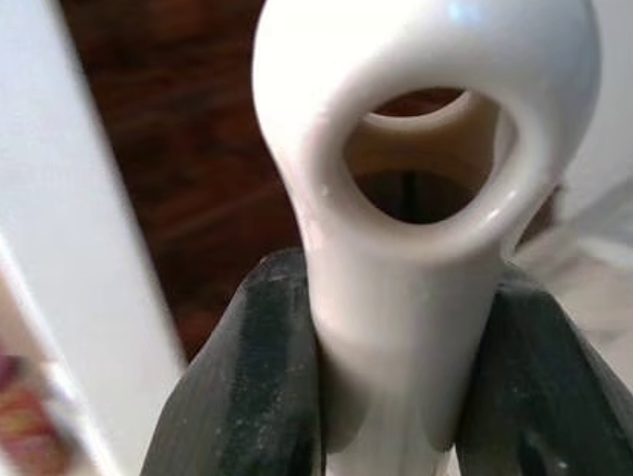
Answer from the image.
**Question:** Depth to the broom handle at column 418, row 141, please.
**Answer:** Seen from the camera, the broom handle at column 418, row 141 lies at a depth of 0.066m.

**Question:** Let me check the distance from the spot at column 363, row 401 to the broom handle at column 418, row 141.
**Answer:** Measured point to point, the spot at column 363, row 401 and the broom handle at column 418, row 141 are 0.031m apart.

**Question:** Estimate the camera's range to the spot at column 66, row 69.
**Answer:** The z-distance from the camera to the spot at column 66, row 69 is 0.693m.

